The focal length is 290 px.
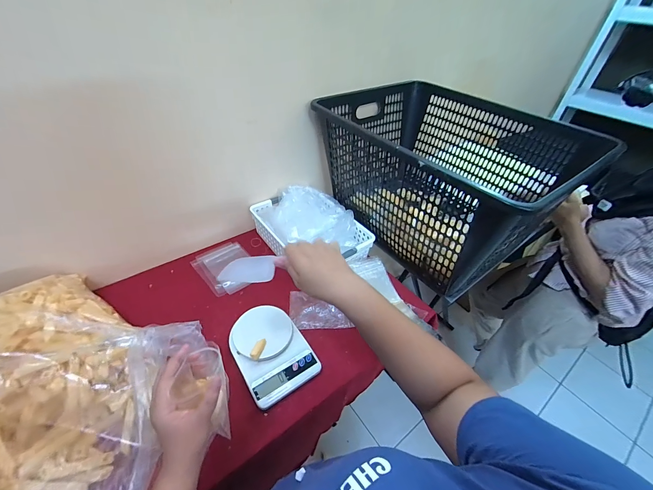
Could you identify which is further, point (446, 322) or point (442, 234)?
point (446, 322)

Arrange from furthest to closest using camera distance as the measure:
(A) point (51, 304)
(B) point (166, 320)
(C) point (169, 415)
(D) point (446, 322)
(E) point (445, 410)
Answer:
(D) point (446, 322) → (B) point (166, 320) → (A) point (51, 304) → (E) point (445, 410) → (C) point (169, 415)

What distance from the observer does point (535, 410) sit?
150.3 centimetres

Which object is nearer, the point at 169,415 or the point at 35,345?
the point at 169,415

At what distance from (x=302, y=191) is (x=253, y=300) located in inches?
13.35

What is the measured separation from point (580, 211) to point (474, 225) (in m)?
0.547

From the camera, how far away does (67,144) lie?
657mm

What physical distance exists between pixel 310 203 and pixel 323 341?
355 millimetres

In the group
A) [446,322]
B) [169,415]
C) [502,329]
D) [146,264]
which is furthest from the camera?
[446,322]

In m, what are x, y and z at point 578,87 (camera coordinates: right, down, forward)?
(1.774, -1.108, 2.019)

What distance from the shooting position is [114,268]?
2.307 ft

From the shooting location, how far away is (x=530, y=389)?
4.939ft

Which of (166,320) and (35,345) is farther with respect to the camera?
(166,320)

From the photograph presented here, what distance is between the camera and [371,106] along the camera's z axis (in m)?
0.887

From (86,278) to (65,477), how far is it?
39.2 centimetres

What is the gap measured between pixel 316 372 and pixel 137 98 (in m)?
0.797

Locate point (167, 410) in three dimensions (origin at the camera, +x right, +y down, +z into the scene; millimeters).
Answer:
(-180, 187, 324)

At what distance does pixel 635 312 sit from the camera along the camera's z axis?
668 millimetres

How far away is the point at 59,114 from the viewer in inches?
25.25

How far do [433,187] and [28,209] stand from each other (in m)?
0.818

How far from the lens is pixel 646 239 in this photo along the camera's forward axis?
67.1 cm

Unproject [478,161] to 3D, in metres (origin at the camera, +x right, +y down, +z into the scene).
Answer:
(0.453, -0.249, 0.855)

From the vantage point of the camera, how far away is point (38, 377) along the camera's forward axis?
1.405 feet
